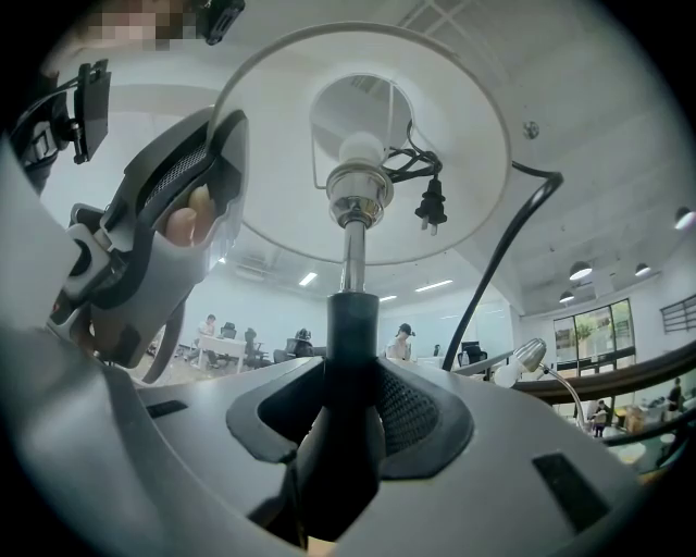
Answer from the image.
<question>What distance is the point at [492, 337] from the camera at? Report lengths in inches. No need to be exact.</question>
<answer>133 inches</answer>
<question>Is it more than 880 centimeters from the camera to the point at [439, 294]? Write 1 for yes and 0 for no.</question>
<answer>0</answer>
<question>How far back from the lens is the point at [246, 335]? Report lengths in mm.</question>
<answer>4509 millimeters</answer>
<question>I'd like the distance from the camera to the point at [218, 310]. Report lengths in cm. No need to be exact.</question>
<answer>437 centimeters</answer>
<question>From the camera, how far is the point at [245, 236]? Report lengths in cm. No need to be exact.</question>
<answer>394 centimeters</answer>
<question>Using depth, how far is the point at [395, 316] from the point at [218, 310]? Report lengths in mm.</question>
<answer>6242 millimeters</answer>
